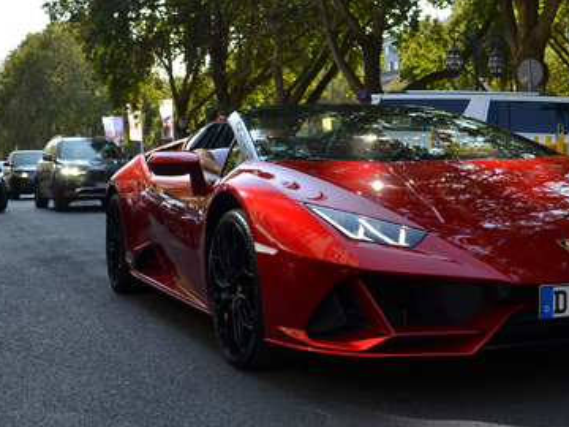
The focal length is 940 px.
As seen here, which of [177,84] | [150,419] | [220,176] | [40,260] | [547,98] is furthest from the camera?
[177,84]

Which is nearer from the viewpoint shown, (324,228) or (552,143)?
(324,228)

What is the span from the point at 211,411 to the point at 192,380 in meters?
0.54

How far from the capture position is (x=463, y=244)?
347 cm

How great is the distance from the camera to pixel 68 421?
11.8 ft

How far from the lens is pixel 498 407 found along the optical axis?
11.3ft

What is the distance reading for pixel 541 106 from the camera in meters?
12.3

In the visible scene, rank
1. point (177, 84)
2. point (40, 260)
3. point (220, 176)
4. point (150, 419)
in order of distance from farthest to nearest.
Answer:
point (177, 84), point (40, 260), point (220, 176), point (150, 419)

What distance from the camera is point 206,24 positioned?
30.3 meters

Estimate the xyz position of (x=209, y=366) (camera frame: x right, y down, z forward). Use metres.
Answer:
(-0.34, 0.70, 4.39)

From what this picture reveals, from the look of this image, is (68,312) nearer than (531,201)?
No

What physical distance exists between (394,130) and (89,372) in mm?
1896

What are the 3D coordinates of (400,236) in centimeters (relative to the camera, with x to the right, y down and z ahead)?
(44, 9, 352)

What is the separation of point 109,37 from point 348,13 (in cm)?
1078

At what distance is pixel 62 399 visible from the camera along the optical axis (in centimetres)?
394

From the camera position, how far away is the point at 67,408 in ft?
12.4

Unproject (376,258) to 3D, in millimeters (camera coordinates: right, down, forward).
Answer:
(339, 165, 3438)

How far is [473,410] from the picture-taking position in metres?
3.42

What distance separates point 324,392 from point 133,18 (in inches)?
1072

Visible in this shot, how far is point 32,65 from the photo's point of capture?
77514 millimetres

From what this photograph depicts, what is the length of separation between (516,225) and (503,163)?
0.81 m

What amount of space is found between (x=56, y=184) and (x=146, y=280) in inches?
565

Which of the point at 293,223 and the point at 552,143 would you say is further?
the point at 552,143
